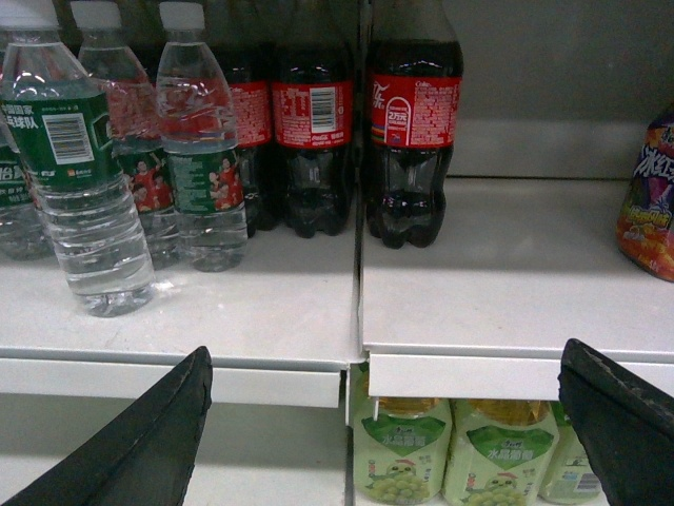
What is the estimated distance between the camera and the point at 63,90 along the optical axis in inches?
10.47

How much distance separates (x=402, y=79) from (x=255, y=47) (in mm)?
142

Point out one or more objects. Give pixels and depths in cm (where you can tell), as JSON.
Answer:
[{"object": "water bottle", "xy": [90, 179]}, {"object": "snack bag", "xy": [648, 211], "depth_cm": 37.6}]

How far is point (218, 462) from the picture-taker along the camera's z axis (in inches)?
20.36

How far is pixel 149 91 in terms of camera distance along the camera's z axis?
1.124 feet

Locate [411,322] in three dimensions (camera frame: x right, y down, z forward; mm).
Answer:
(51, 45, 325)

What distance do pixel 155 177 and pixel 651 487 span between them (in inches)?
15.13

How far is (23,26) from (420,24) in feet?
0.99

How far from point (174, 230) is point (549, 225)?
0.41m

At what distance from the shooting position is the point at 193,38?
1.071 feet

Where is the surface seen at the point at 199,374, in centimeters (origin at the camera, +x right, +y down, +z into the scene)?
(-3.2, 2.4, 9.2)

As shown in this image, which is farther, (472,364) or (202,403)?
(472,364)

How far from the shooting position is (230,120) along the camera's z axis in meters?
0.35

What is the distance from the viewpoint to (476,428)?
39.3 cm

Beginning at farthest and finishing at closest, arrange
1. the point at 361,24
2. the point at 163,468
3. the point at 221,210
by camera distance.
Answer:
the point at 361,24 > the point at 221,210 > the point at 163,468

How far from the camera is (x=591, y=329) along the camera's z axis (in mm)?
322

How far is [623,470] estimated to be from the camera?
0.08 meters

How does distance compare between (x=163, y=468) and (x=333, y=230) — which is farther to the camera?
(x=333, y=230)
